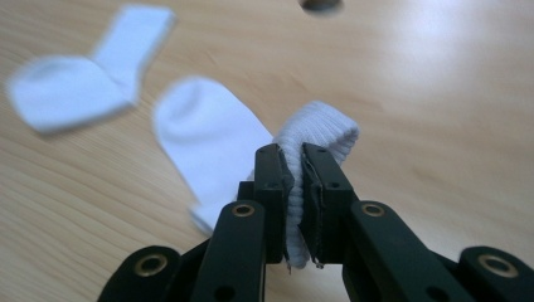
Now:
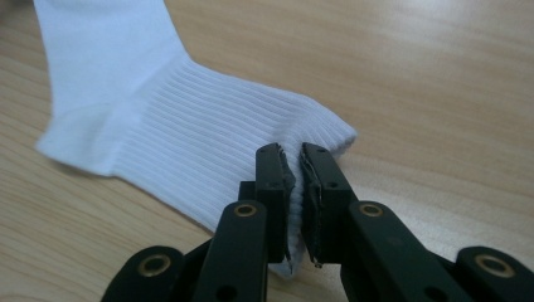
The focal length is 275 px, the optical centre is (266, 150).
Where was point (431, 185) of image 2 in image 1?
out of view
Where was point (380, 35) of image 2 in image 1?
[393, 187]
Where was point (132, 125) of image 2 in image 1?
hidden
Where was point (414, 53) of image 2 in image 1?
[422, 206]
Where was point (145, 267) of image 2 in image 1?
on the gripper
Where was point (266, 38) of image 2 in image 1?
hidden
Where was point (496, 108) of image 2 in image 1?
hidden
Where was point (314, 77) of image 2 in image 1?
hidden
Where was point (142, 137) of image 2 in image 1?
hidden
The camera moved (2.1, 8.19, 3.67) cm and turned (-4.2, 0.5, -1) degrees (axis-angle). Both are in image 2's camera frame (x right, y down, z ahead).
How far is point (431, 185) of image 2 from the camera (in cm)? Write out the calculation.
In image 1: out of view, so can't triangulate
Depth by eye ≈ 12.4 cm
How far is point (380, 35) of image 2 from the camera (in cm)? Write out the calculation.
In image 1: (393, 187)
Lens distortion: small
Corrected for the turn = (393, 187) rotated by (4.2, -0.5, 1) degrees = (389, 169)
Disparity in y = 169 − 35 = 134 px
Pixels from centre = 169 − 150 = 19 px
Depth = (focal length × move down − pixels from centre × move ahead) ÷ disparity = (275 × 8.19 − 19 × 3.67) ÷ 134 = (2252.25 − 69.73) ÷ 134 = 2182.52 ÷ 134 = 16.3 cm
